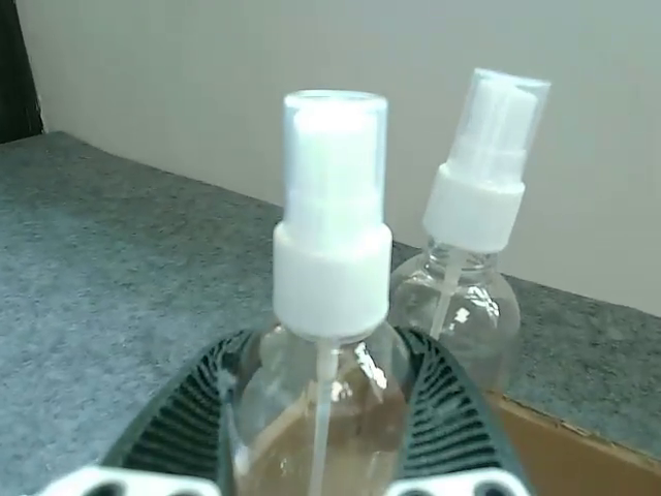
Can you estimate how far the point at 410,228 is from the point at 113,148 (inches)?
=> 14 inches.
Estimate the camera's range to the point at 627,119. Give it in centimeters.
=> 25 centimeters.
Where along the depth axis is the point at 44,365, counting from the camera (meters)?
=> 0.22 meters.
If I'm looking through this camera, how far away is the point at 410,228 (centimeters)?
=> 34 centimeters.
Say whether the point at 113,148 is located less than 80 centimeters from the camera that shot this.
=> Yes.
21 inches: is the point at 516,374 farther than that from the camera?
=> No.
